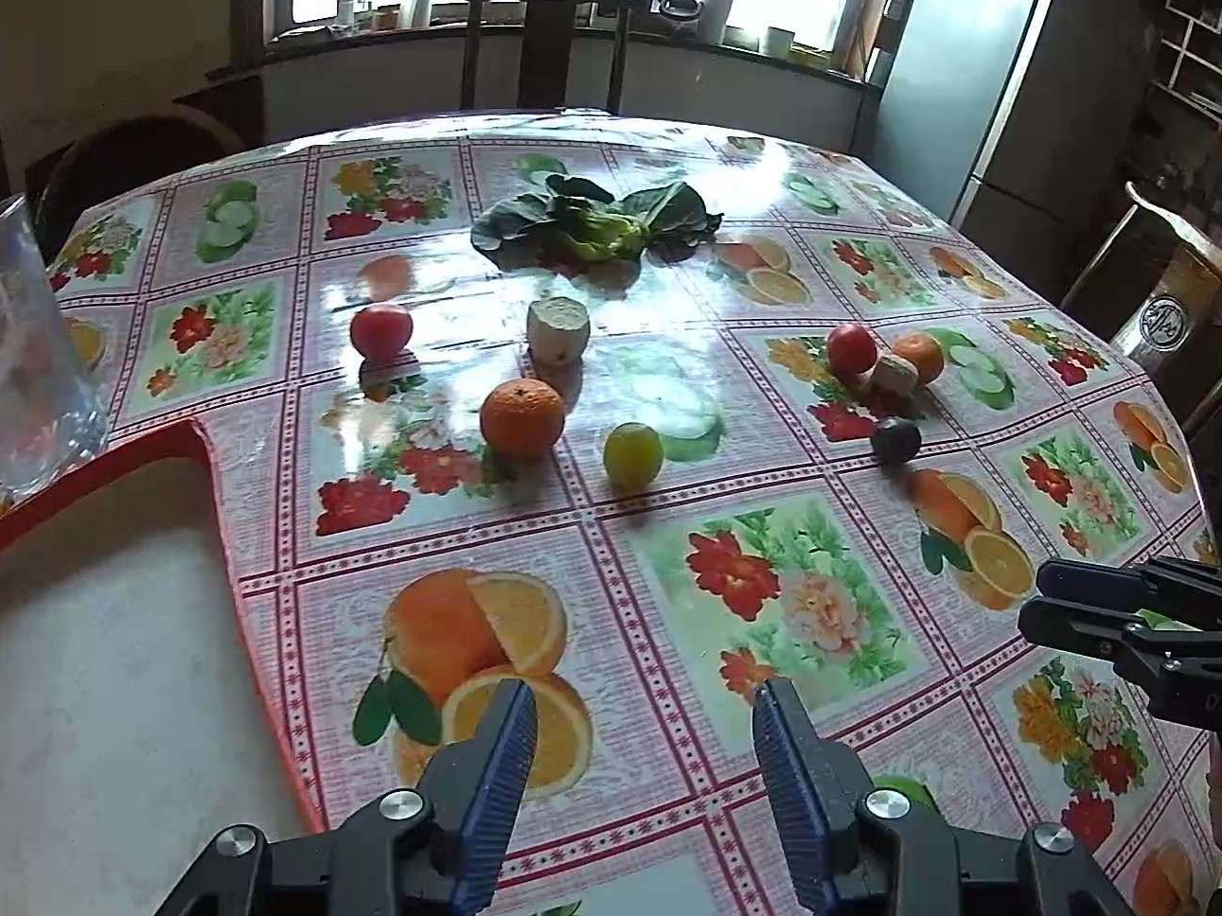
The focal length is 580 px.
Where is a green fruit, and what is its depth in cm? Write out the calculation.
Pixel: (632, 452)
Edges: (633, 422), (633, 492)
Size in the image = 492 - 422 = 70 px
Real size ≈ 2.9 cm
Depth = focal length * real size / size in the image = 580 * 2.9 / 70 = 24.0 cm
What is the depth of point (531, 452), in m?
0.24
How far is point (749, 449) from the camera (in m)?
0.28
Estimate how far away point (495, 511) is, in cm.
23.2
